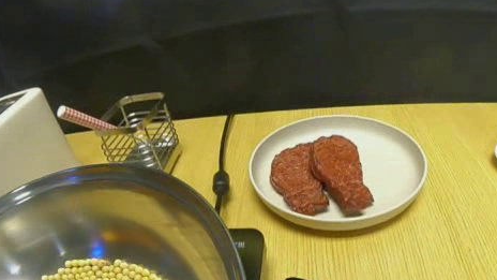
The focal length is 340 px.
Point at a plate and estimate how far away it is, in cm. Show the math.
Location: (388, 149)
Opposite edges: (250, 172), (425, 172)
Apparent size = 425 - 250 = 175 px
True size ≈ 20.2 cm
Depth = focal length · true size / apparent size = 340 · 20.2 / 175 = 39.2 cm
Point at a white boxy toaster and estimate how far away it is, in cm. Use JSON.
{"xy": [6, 149], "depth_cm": 27.7}
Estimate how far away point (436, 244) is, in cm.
30.8
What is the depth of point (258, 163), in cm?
39.5
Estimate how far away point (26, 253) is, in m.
0.22
